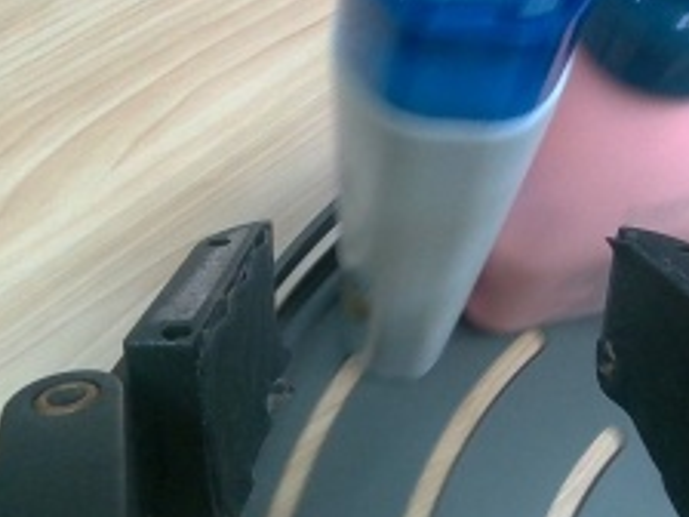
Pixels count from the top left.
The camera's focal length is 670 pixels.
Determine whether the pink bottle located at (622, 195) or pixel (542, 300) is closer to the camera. The pink bottle located at (622, 195).
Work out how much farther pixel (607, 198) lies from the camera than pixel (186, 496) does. ~69 mm.
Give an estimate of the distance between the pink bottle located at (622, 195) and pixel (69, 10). ~244 mm.
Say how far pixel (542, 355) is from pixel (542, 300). ~42 mm.
